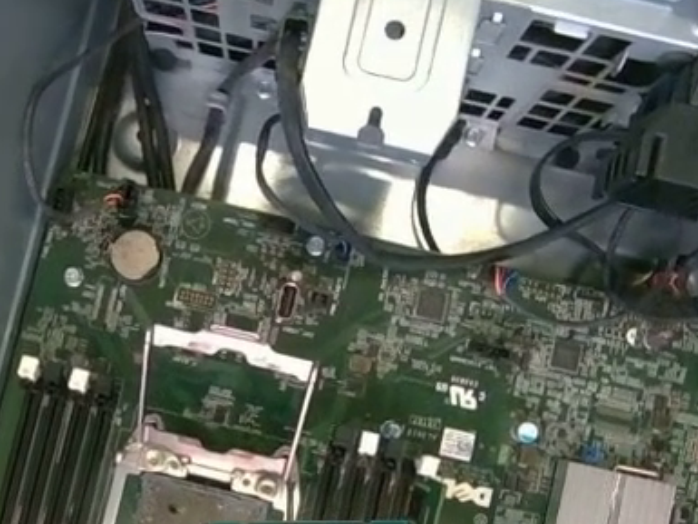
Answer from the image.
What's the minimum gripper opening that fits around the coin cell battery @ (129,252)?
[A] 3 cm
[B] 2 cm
B
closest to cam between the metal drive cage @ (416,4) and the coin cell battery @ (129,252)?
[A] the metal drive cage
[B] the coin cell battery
A
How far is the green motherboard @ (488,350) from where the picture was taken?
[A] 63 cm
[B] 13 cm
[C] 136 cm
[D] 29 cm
D
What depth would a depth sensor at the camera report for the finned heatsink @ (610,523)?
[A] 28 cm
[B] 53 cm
A
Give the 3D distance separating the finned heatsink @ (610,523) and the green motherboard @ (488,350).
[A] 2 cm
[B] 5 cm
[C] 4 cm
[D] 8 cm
D
